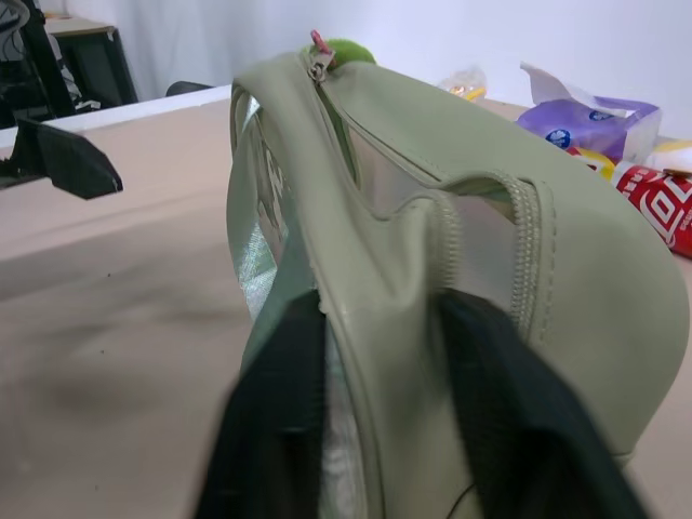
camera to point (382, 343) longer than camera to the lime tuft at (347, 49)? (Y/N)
N

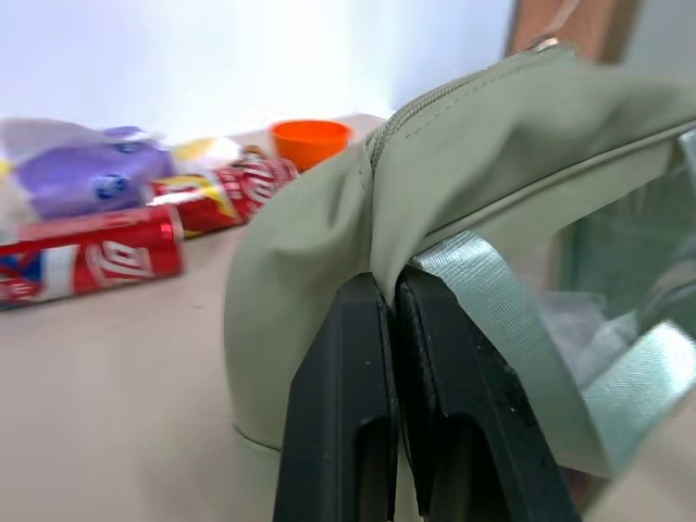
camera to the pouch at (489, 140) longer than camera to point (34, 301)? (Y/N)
N

